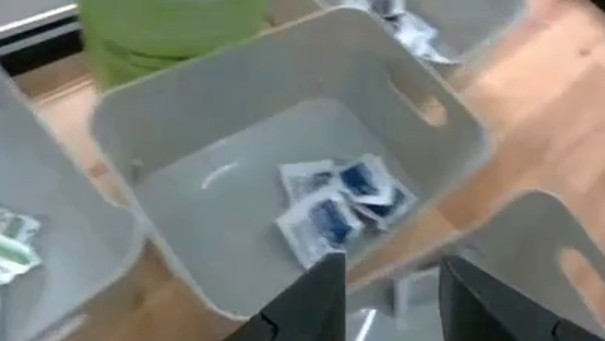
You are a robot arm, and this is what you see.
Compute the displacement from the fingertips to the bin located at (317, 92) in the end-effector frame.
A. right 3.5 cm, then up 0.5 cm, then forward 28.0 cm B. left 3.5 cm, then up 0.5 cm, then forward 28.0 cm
B
